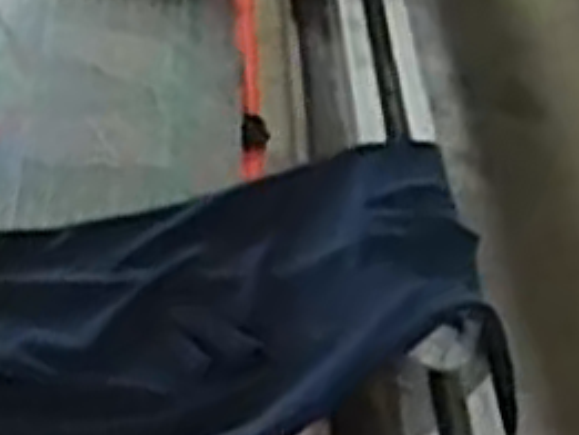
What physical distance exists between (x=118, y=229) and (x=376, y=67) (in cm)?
25.8

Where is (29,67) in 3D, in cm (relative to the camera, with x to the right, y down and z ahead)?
(-17.6, -10.2, 100.6)

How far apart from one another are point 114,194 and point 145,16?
233mm

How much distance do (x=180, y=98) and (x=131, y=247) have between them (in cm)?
16.8

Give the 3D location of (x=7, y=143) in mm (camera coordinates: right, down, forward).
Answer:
(-177, -46, 929)

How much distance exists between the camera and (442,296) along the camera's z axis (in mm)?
790

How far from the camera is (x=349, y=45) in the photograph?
1.06 m

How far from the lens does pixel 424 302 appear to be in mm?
792

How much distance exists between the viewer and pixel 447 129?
2.22 m

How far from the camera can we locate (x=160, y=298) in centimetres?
81.9

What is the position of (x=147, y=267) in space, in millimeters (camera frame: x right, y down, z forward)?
(-79, 28, 839)

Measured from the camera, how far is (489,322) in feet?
2.54

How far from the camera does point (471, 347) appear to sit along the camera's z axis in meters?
0.77

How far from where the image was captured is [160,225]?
34.13 inches

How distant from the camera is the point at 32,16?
41.35 inches
